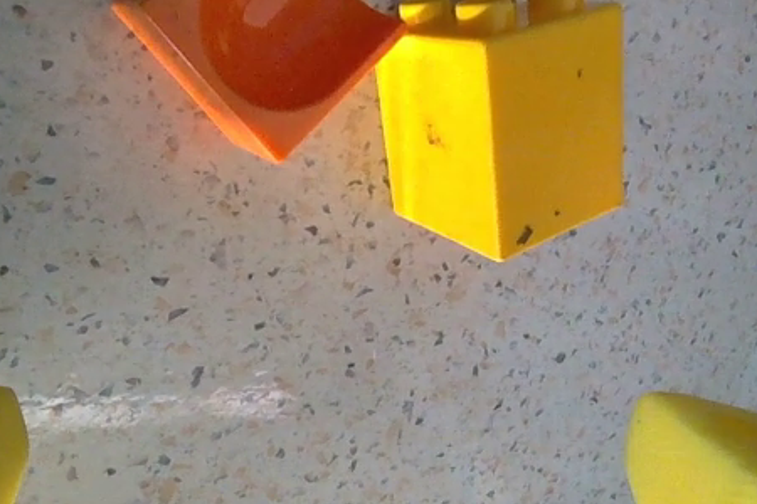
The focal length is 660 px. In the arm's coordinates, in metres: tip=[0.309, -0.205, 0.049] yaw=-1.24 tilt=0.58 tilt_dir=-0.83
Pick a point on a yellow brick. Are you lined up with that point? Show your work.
Yellow brick: pixel (503, 126)
Spot straight below the gripper: (222, 321)
Error right in the picture ~ 0.037 m
Error up in the picture ~ 0.039 m
Picture right, in the arm's axes = (cos(yaw), sin(yaw)) = (cos(-1.24), sin(-1.24)) = (0.325, -0.946)
Picture up, in the arm's axes = (-sin(yaw), cos(yaw)) = (0.946, 0.325)
Move = error right * picture right + error up * picture up = 0.037 * (0.325, -0.946) + 0.039 * (0.946, 0.325) = (0.049, -0.022) m
Goal = tip + move = (0.309, -0.205) + (0.049, -0.022) = (0.358, -0.227) m
Distance to move = sqrt(0.049**2 + (-0.022)**2) = 0.054 m
Lined up (within 0.02 m)? 0.054 >= 0.02, so no
